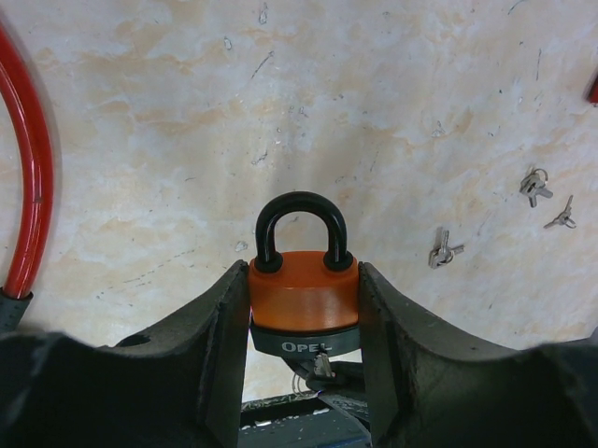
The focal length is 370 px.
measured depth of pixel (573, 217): 405 mm.
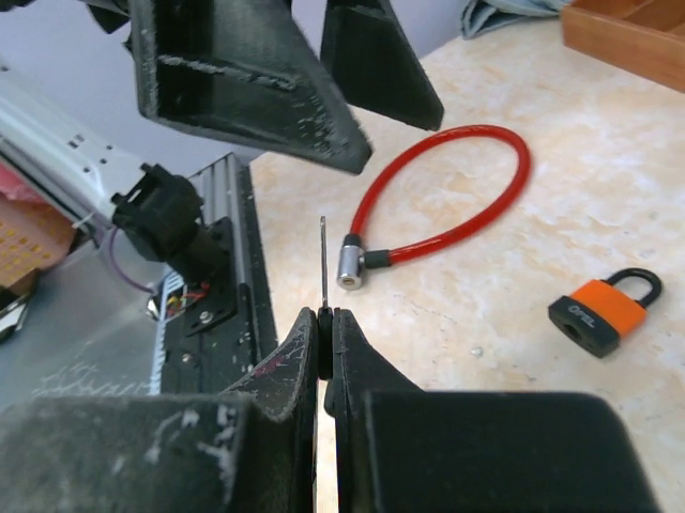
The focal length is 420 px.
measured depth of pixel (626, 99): 419 mm.
